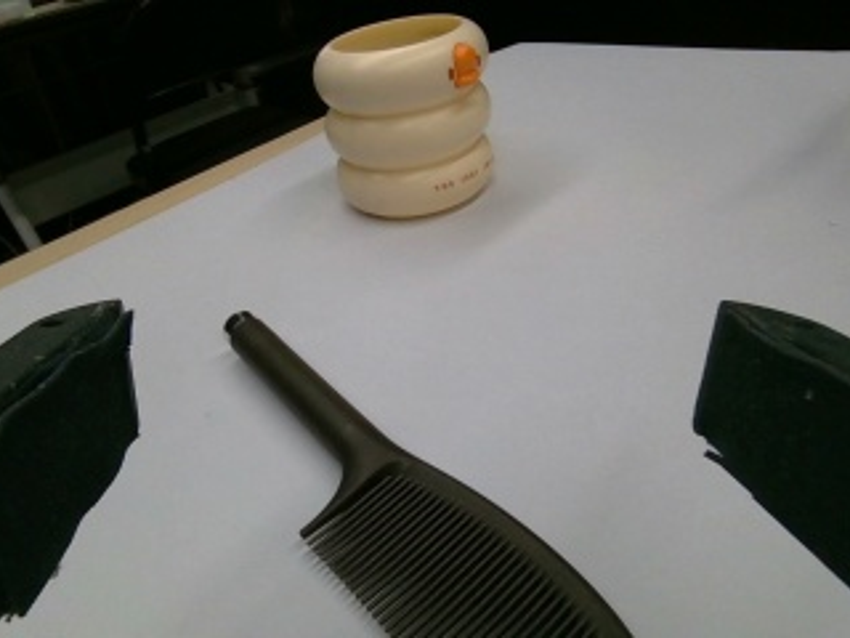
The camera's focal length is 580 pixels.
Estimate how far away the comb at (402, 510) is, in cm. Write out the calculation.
Physical size ≈ 4.6 cm
Endpoints: (345, 586), (436, 468)
Apparent size = √((436 - 345)² + (586 - 468)²) = 149 px
Distance from the camera = focal length · physical size / apparent size = 580 · 4.6 / 149 = 17.9 cm
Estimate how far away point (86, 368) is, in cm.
7.7
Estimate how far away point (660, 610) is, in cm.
15.7
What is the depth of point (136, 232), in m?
0.42
